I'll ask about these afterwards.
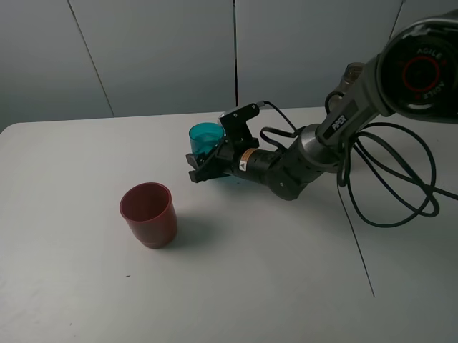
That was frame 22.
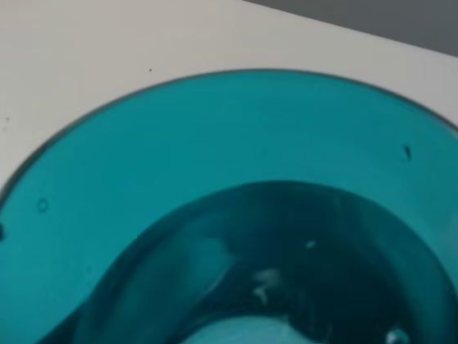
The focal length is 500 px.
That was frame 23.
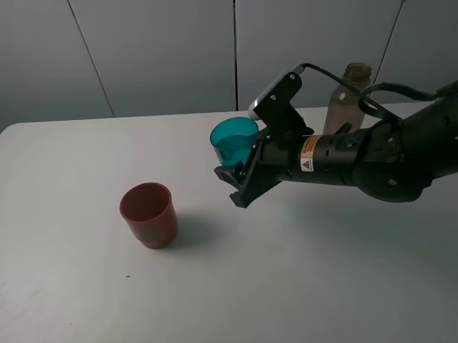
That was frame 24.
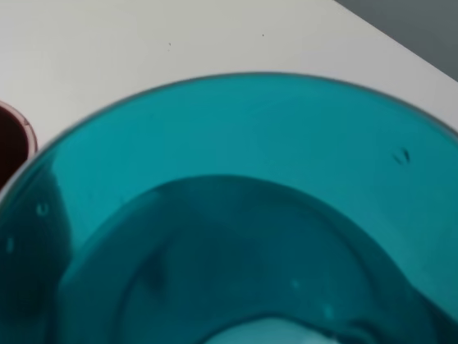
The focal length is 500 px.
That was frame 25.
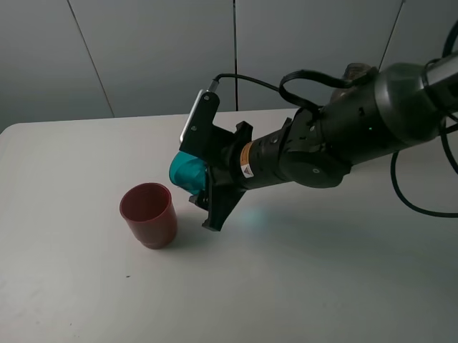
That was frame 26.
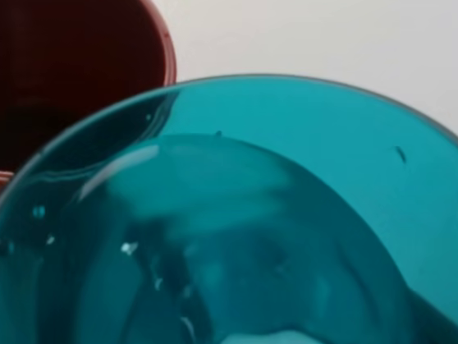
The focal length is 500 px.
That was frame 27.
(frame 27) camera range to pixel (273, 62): 28.7 cm
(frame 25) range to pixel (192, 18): 42.5 cm
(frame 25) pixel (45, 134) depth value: 33.6 cm
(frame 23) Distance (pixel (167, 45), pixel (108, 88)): 4.8 cm
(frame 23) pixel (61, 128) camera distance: 26.1 cm
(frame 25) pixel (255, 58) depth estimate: 40.0 cm
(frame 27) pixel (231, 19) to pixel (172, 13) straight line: 3.4 cm
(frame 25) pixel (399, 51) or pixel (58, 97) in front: pixel (58, 97)
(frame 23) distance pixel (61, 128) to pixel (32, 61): 7.5 cm
